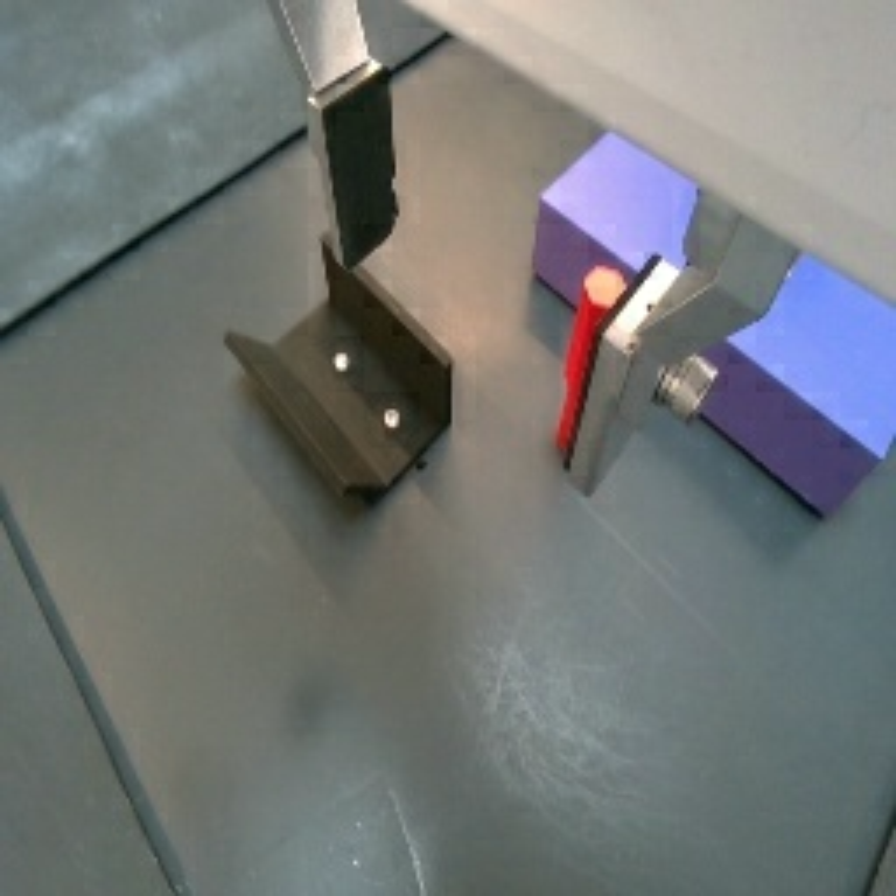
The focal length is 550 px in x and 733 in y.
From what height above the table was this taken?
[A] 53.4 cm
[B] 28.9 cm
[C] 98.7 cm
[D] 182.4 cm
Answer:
B
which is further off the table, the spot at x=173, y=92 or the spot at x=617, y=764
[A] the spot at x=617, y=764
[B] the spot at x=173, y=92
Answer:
B
